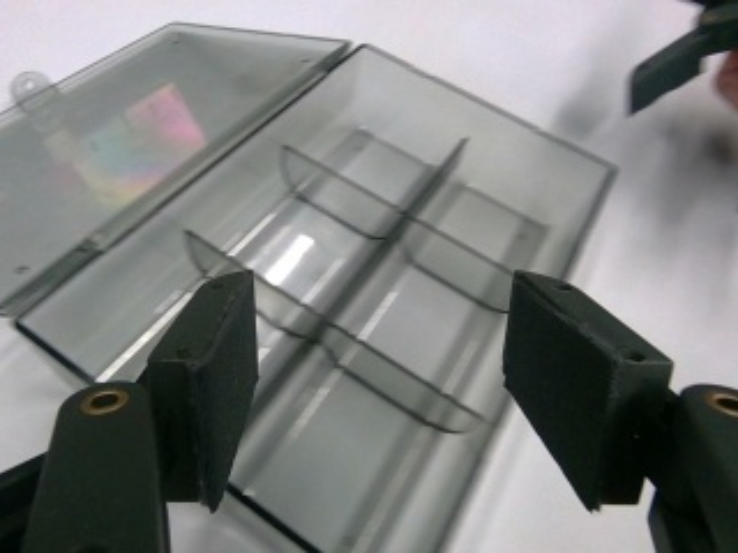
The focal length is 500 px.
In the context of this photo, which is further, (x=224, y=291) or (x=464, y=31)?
(x=464, y=31)

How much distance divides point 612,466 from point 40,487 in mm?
75

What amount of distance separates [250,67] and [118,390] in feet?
0.832

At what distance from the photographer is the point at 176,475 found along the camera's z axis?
7.1 cm

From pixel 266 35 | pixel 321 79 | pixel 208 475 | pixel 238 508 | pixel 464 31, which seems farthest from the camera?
pixel 464 31

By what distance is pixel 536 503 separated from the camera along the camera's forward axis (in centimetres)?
17.3

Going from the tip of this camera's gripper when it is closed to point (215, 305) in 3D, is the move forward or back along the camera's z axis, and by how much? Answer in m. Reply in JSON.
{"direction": "back", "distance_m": 0.029}

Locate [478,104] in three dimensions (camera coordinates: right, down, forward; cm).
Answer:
(4.7, -7.4, 21.9)

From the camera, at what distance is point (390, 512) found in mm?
162

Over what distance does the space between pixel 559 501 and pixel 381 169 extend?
0.160m

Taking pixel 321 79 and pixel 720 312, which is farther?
pixel 720 312

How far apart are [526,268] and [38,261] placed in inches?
8.07

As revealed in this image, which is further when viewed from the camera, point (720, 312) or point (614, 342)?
point (720, 312)

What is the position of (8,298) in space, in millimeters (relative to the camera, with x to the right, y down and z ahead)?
(-100, 6, 132)

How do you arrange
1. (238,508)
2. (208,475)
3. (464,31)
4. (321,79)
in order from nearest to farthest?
1. (208,475)
2. (238,508)
3. (321,79)
4. (464,31)

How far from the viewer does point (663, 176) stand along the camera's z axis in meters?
0.286

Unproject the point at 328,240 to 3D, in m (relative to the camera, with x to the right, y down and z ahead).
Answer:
(-0.018, -0.015, 0.215)

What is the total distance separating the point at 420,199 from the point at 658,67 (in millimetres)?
129

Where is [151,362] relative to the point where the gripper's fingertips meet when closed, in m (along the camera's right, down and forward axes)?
(-0.033, 0.005, -0.046)

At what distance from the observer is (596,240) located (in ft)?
0.817

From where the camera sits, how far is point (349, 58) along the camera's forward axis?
222 millimetres

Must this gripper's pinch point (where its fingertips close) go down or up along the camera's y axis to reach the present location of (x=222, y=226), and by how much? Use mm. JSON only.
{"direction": "up", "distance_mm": 28}

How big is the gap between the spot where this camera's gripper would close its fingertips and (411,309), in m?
0.093

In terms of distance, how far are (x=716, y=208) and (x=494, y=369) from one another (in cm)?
17.4

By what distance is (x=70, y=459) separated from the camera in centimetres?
5.4

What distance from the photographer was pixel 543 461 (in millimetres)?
182

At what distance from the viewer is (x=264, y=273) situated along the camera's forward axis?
201 mm
